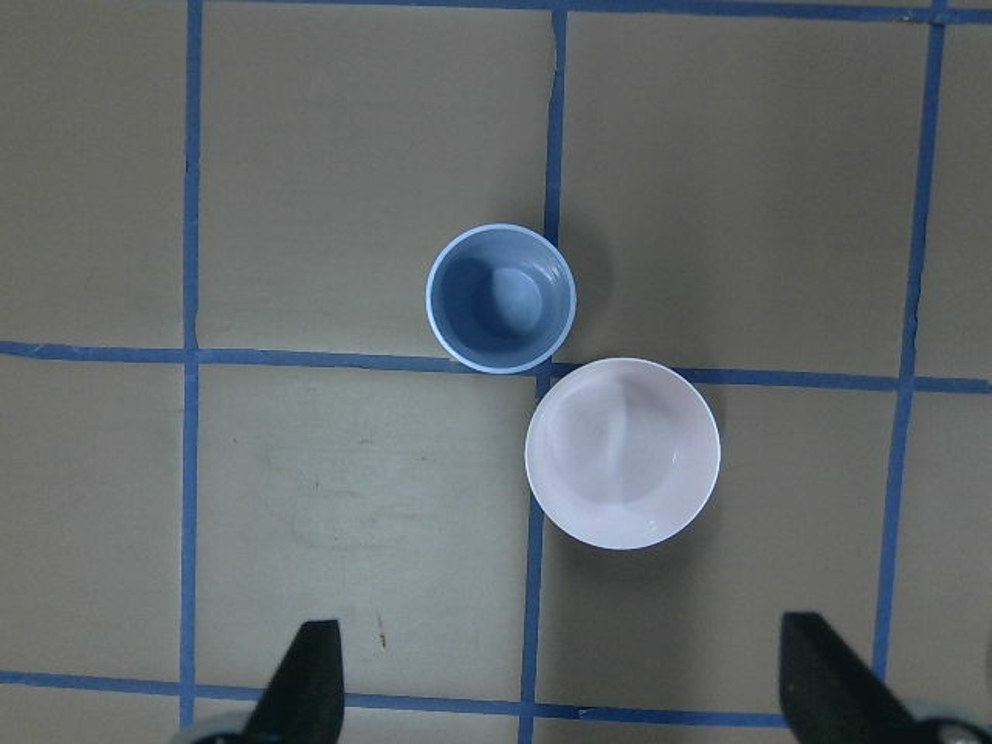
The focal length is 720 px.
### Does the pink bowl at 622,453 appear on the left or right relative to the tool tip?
Right.

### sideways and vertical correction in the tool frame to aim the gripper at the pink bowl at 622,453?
Right by 2.7 in, down by 1.2 in.

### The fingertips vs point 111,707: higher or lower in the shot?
Higher.

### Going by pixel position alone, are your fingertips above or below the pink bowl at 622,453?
Below.

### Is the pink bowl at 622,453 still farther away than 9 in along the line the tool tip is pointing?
Yep.

